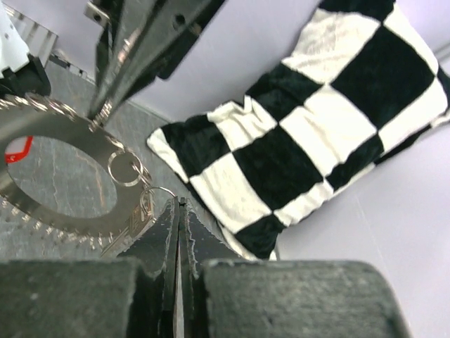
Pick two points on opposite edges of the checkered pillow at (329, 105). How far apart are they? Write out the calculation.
Physical size: about 54.7 cm
Edges: (202, 200), (420, 37)
Size in the image = sqrt((420 - 202)^2 + (200 - 37)^2) = 272 px
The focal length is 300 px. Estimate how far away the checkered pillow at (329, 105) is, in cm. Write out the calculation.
Depth = focal length * physical size / size in the image = 300 * 54.7 / 272 = 60.3 cm
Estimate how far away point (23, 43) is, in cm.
38.5
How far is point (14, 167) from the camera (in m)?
0.472
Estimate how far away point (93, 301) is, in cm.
3.1
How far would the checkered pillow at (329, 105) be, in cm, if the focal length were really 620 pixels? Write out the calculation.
Depth = focal length * physical size / size in the image = 620 * 54.7 / 272 = 124.7 cm
